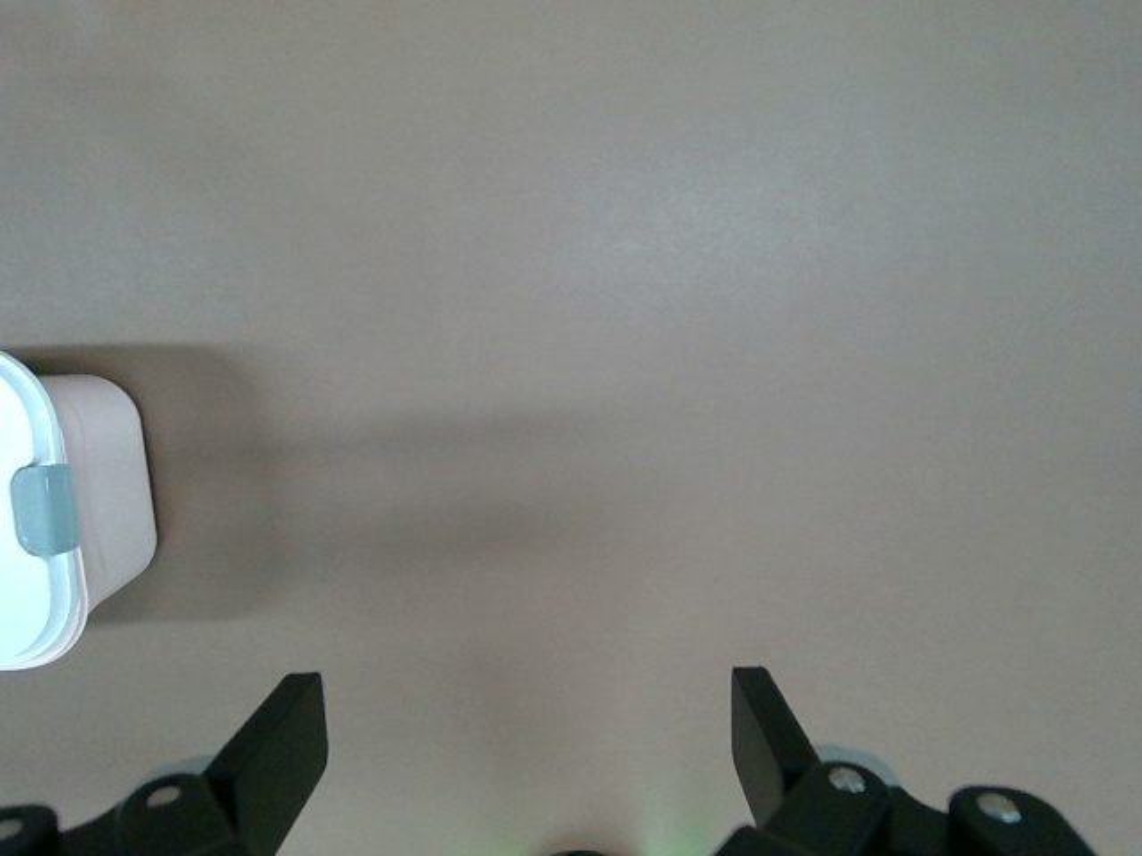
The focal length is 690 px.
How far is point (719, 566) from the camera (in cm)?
64.0
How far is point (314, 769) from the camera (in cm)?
14.7
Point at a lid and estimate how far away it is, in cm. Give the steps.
Location: (41, 571)
Endpoints: (43, 387), (43, 660)
Size in pixels = 660 − 387 = 273 px
Physical size ≈ 21.1 cm
Depth = focal length × physical size ÷ size in pixels = 690 × 21.1 ÷ 273 = 53.3 cm
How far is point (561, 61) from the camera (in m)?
0.564
